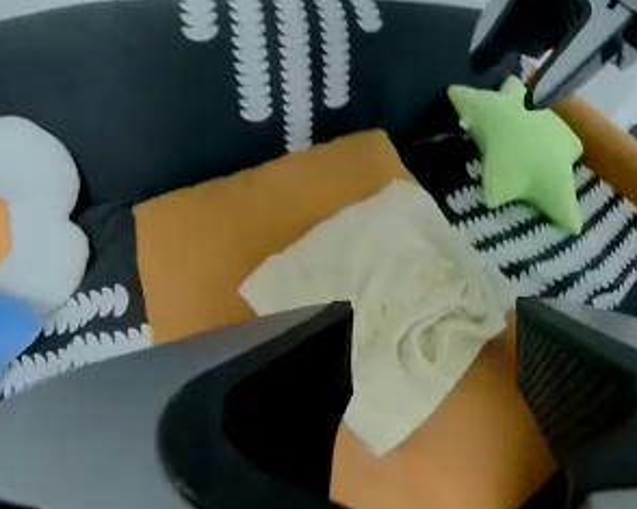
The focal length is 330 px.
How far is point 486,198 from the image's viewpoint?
0.522 meters

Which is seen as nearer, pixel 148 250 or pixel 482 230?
pixel 148 250

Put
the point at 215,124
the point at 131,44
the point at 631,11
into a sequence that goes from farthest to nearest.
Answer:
the point at 215,124
the point at 131,44
the point at 631,11

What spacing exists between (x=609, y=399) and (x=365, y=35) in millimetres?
542

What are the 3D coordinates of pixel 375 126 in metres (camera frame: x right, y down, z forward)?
(0.098, -0.231, 0.567)

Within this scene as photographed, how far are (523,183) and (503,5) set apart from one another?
408mm

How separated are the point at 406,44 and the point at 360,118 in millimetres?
157

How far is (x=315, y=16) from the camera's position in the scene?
411 mm

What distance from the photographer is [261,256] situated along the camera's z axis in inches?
16.56

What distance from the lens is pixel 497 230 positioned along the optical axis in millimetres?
522

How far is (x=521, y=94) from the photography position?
52.0 cm

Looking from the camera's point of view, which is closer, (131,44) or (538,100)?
(538,100)

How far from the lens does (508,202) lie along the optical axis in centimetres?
54.3

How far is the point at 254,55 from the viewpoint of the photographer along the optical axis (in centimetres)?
42.3

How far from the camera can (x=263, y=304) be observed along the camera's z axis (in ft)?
1.290

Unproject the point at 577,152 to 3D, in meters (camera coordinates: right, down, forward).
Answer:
(0.527, -0.180, 0.513)

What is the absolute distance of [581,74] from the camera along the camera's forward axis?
142 mm

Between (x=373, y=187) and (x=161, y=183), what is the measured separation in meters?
0.329

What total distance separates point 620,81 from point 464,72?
32.21 inches

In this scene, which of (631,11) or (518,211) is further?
(518,211)

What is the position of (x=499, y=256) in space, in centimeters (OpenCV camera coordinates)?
(29.1, 1.8, 49.8)

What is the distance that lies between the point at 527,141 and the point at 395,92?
26.8 cm

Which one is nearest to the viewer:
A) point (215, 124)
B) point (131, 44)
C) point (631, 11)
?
point (631, 11)
